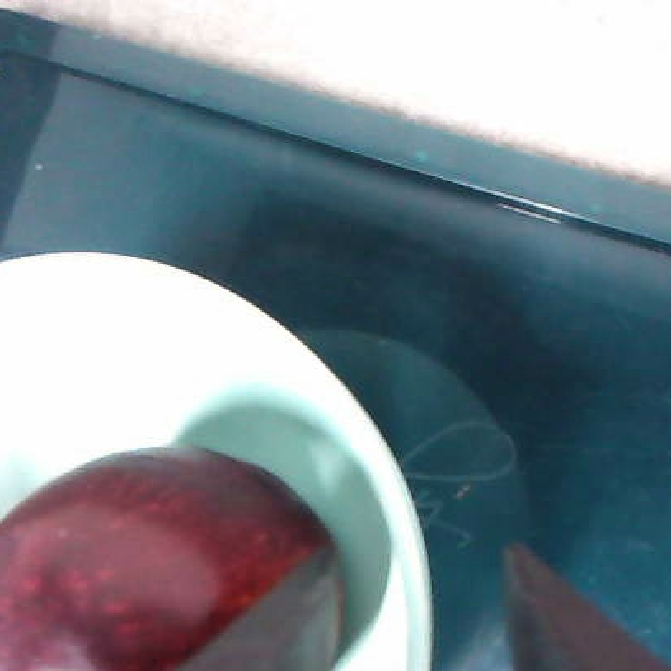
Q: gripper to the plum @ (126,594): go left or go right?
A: Left, I think.
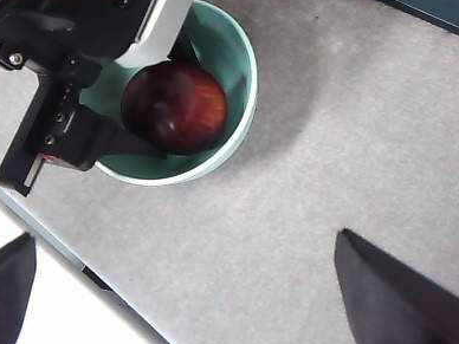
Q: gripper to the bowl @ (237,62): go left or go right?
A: Right, I think.
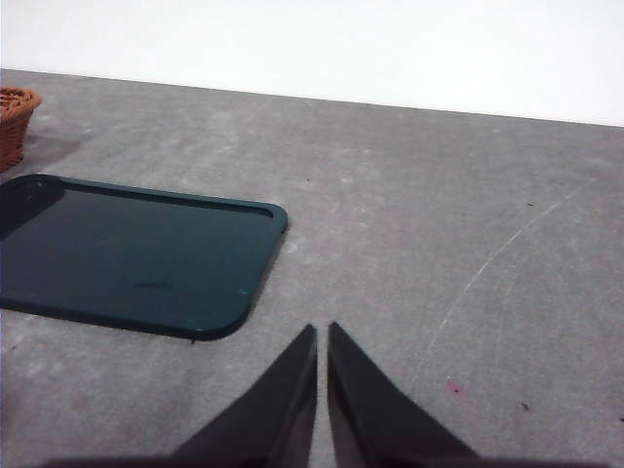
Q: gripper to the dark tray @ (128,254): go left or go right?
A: Left, I think.
